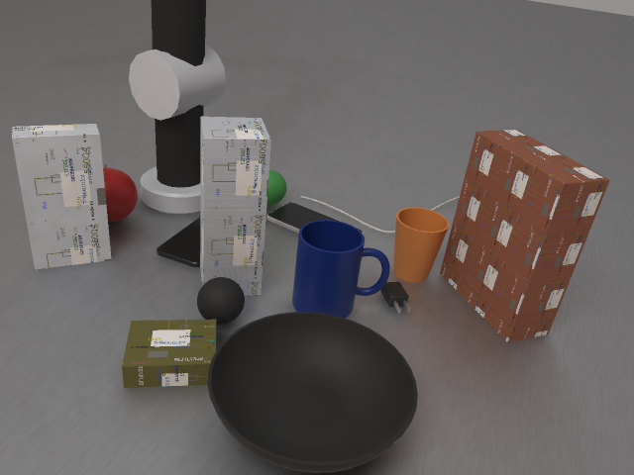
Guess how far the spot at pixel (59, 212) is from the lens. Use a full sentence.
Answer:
From where the picture was taken, the spot at pixel (59, 212) is about 67.6 centimeters away.
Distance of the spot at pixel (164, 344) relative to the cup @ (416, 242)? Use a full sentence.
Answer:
The distance from the cup @ (416, 242) to the spot at pixel (164, 344) is 34.0 centimeters.
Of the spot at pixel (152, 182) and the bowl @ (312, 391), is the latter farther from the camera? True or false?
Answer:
False
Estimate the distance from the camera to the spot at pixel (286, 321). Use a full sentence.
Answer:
The camera is separated from the spot at pixel (286, 321) by 59.5 centimeters.
